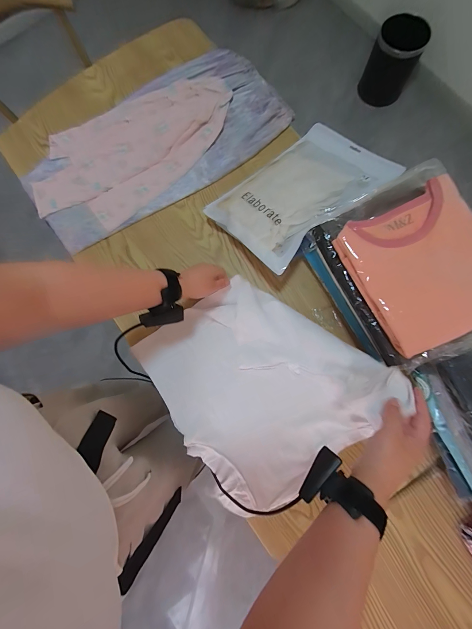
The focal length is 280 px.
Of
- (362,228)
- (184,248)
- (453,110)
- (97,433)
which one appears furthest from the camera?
(453,110)

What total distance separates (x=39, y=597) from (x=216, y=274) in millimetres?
431

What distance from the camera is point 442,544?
19.79 inches

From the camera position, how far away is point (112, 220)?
636 millimetres

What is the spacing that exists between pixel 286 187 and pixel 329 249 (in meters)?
0.168

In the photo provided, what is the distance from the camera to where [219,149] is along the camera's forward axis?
655 mm

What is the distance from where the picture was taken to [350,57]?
5.115ft

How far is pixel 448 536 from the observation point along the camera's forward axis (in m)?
0.495

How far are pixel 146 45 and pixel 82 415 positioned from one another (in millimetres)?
892

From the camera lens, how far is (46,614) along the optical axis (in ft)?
0.503

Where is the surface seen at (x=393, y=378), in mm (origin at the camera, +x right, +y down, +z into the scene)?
(226, 91, 395)

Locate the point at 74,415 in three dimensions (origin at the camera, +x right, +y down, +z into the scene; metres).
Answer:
(-0.243, 0.153, 0.416)

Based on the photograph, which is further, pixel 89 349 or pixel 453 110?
pixel 453 110

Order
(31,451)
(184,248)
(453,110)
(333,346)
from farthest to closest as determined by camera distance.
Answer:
(453,110)
(184,248)
(333,346)
(31,451)

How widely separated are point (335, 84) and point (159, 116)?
148.8cm

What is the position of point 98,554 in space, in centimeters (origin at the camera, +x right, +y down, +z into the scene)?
(-10.5, 18.3, 21.0)

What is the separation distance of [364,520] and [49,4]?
4.889 ft

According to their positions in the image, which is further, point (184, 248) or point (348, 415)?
point (184, 248)

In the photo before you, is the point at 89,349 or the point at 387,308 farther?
the point at 89,349

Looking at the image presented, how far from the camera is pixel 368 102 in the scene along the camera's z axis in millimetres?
1586

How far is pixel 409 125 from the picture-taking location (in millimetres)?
1656

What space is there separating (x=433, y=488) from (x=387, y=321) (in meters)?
0.347

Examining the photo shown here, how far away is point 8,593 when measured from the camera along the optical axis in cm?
14.7
